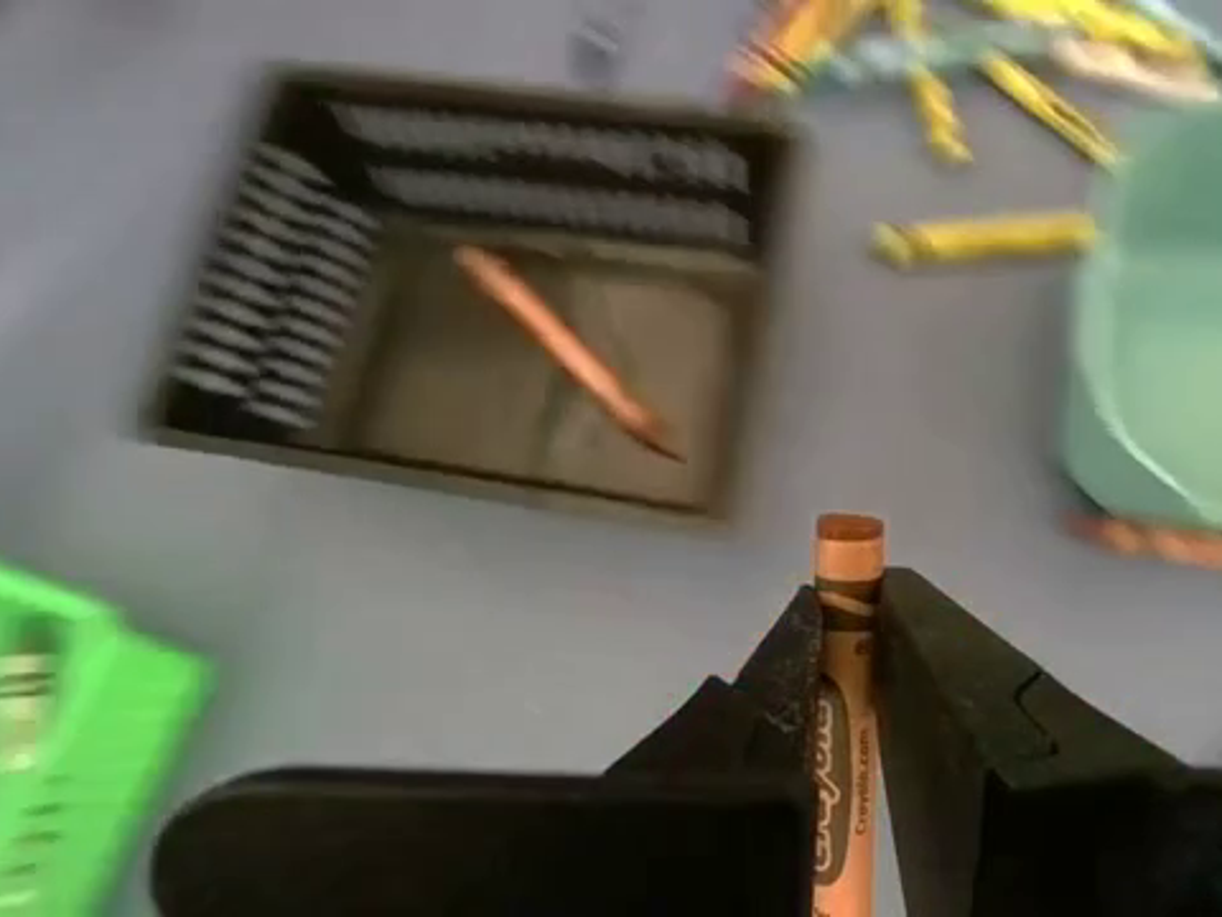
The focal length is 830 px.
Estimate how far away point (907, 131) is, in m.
0.27
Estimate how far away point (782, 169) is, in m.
0.22
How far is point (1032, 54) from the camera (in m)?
0.27
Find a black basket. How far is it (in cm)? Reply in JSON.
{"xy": [352, 368], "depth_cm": 26.0}
